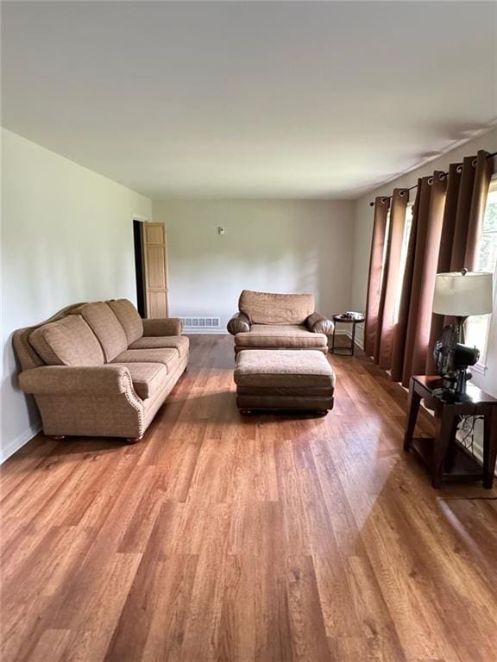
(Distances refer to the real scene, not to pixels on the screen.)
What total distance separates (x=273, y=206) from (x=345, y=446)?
187 inches

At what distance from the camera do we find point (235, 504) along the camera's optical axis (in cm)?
224

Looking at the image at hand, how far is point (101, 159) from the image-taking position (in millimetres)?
3576

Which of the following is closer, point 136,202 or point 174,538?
point 174,538

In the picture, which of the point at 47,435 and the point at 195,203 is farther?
the point at 195,203

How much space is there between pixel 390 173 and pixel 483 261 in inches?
74.5

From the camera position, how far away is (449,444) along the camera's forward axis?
234 cm

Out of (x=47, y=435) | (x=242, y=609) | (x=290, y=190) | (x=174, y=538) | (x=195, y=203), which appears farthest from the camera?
(x=195, y=203)

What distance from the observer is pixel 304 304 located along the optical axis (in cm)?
530

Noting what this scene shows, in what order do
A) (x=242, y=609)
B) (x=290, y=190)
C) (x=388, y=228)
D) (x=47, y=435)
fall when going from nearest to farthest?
(x=242, y=609) → (x=47, y=435) → (x=388, y=228) → (x=290, y=190)

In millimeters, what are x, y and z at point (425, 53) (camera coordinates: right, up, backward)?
(780, 1224, -1650)

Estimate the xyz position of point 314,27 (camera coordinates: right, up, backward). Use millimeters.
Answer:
(256, 1178, -1453)

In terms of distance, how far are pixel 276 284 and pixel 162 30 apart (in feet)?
17.5

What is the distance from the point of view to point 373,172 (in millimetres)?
4242

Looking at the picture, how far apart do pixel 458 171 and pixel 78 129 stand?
2.91 metres

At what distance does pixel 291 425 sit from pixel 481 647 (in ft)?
6.40

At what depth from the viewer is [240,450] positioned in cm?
286

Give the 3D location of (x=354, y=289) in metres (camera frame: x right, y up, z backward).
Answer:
(1.85, 0.73, -6.57)

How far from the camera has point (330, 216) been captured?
6.53m

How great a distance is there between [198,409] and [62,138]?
2540 millimetres

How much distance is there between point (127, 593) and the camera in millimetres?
1659

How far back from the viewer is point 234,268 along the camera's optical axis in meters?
6.70

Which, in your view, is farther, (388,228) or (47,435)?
(388,228)
